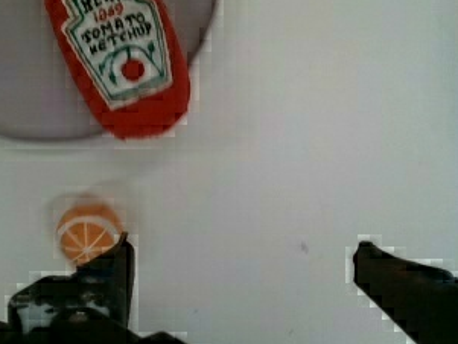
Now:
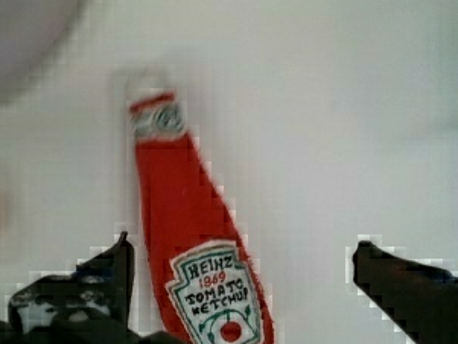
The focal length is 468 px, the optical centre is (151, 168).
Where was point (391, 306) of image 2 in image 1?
on the gripper
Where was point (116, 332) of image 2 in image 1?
on the gripper
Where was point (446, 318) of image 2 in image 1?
on the gripper
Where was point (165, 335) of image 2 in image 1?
on the gripper
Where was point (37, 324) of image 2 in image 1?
on the gripper
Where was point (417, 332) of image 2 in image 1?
on the gripper
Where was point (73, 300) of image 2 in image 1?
on the gripper
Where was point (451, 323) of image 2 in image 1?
on the gripper
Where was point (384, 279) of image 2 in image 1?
on the gripper
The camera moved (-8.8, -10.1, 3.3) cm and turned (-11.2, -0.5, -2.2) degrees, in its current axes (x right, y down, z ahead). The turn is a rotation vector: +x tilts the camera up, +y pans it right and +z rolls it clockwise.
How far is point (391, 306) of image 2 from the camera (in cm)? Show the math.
Same point in image 1: it moves with the camera, so can't triangulate
Estimated depth ~ 14.5 cm
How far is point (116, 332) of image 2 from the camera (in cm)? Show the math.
Same point in image 1: it moves with the camera, so can't triangulate
Estimated depth ~ 9.5 cm
